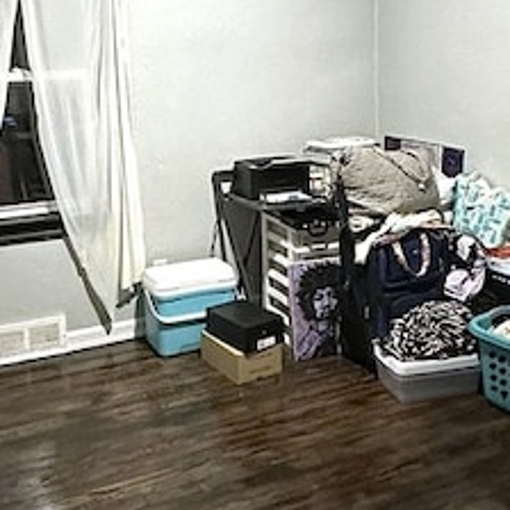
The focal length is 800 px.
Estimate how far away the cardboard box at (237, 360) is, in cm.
349.4
